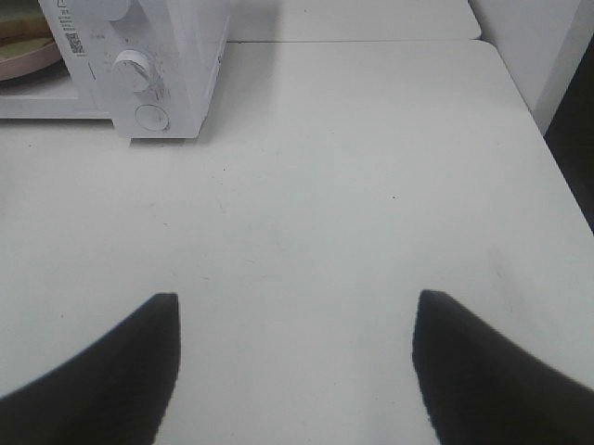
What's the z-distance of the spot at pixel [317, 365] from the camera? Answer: Around 14.5 in
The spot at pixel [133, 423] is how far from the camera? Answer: Around 3.5 in
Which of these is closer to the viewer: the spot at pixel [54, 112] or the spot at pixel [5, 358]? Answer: The spot at pixel [5, 358]
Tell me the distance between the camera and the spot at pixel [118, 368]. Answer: Around 3.2 in
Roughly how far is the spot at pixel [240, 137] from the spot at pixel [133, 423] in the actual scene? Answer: Around 19.2 in
